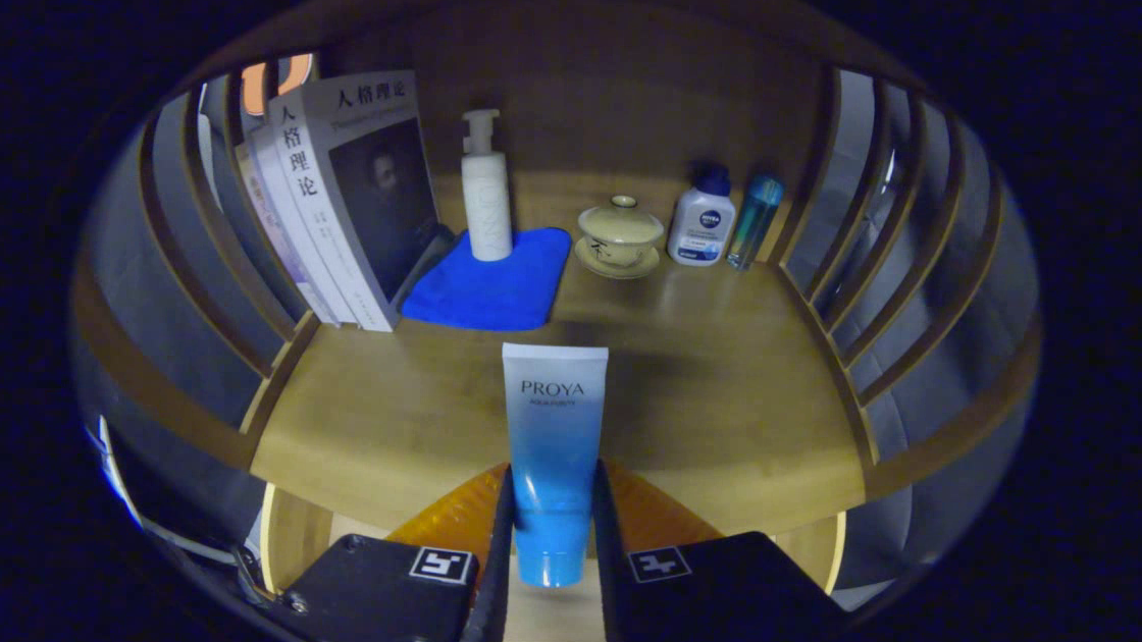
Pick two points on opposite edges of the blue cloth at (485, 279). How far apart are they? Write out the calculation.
True span ≈ 13.2 cm
Opposite edges: (421, 279), (559, 279)
Span in the image = 559 - 421 = 138 px
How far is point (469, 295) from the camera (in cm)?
28.5
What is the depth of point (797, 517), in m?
0.150
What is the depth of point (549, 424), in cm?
12.4
